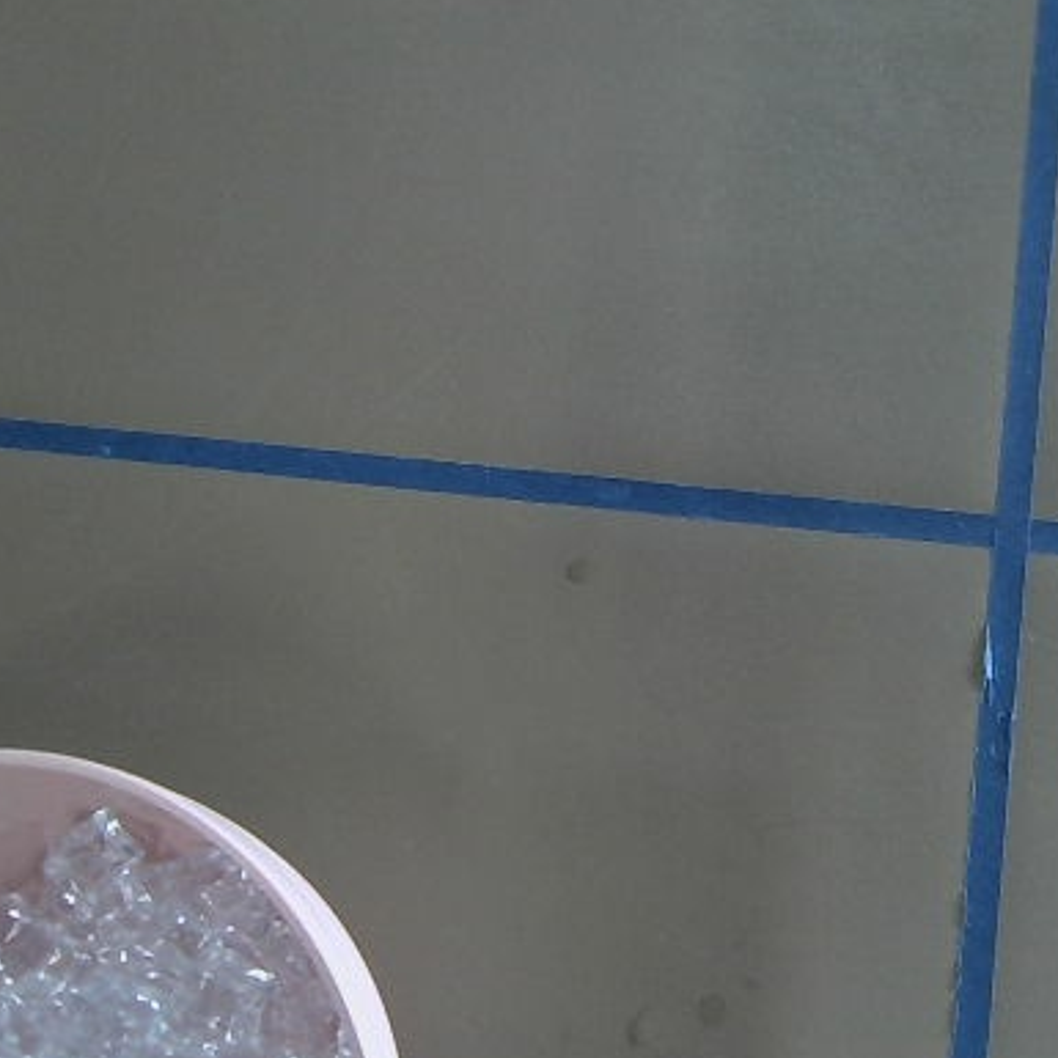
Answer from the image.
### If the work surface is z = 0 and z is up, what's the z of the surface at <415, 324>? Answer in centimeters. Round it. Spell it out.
Zero centimetres

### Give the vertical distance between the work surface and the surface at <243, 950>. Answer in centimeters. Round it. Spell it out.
Four centimetres

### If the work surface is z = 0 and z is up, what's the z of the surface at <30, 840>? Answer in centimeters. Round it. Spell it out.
Four centimetres

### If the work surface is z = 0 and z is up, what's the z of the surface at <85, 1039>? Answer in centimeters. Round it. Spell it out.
Five centimetres

